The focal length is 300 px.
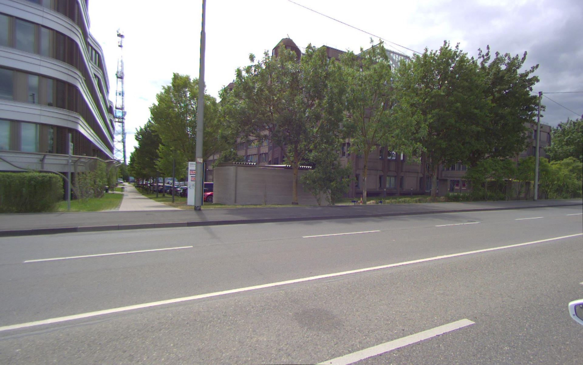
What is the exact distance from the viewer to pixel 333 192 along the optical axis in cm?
1821

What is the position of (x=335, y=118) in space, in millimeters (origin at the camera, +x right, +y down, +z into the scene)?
(2183, -3328, 15743)

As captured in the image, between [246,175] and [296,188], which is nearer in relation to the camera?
[246,175]

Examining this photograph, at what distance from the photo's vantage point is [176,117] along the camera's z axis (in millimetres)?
16787

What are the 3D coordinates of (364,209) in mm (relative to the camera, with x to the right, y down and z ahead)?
(3477, 1174, 14749)

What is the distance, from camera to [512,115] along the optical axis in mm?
29056

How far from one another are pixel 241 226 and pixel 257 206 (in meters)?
4.53

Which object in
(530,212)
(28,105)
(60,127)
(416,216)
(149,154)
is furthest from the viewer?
(149,154)

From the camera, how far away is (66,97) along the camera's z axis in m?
24.6

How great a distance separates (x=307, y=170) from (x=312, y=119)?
9.10 ft

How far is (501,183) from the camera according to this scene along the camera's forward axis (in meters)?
33.1

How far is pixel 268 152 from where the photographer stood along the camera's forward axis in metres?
50.3

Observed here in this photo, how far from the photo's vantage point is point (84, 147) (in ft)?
104

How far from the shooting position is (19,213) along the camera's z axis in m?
9.94

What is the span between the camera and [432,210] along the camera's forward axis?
652 inches

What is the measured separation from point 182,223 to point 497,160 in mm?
28137

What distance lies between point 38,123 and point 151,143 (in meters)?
9.62

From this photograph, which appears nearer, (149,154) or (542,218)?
(542,218)

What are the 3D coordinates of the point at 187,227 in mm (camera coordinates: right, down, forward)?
(-3367, 1296, 9486)

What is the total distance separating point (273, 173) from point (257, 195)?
1.69 m

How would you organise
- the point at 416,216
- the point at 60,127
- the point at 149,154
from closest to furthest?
the point at 416,216 → the point at 60,127 → the point at 149,154

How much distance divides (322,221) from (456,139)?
25.6 meters

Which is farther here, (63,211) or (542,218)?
(542,218)
